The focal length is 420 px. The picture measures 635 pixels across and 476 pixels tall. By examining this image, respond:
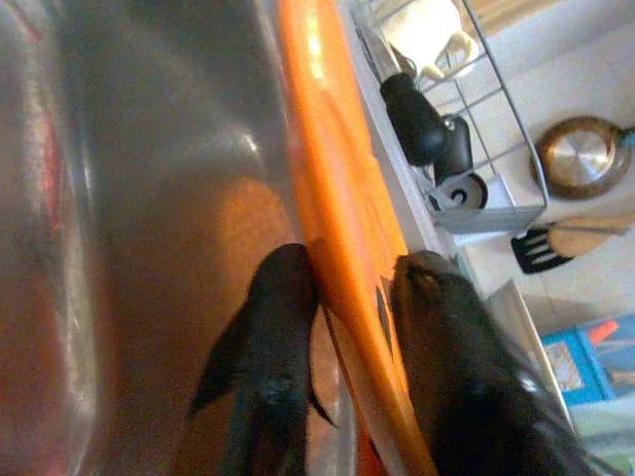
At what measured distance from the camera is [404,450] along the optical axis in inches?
2.58

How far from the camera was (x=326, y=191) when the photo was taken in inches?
2.81

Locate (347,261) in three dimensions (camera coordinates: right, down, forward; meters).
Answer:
(0.005, 0.004, 0.072)

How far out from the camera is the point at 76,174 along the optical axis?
0.244m

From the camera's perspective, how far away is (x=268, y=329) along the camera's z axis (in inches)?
2.63

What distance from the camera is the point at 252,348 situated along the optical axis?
6.4 cm

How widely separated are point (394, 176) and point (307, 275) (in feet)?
0.917

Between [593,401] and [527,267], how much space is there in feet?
0.794

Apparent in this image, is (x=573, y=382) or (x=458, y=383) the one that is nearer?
(x=458, y=383)

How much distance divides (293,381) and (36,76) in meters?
0.278

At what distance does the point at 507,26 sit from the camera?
0.610 metres

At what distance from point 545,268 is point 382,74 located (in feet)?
1.741

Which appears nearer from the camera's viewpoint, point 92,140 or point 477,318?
point 477,318

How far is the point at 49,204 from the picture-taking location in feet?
0.763

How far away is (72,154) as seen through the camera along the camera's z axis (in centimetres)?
24.7

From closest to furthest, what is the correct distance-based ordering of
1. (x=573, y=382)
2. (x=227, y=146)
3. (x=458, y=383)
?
1. (x=458, y=383)
2. (x=227, y=146)
3. (x=573, y=382)

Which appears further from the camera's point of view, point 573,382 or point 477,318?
point 573,382

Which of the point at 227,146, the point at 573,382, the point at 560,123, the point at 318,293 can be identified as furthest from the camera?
the point at 560,123

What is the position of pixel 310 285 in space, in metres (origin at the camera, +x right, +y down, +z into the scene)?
(-0.001, 0.009, 0.080)

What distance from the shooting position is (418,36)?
42.1cm

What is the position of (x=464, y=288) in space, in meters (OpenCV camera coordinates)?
(0.027, 0.009, 0.076)

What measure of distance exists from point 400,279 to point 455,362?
0.076ft

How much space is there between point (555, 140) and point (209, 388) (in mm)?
800
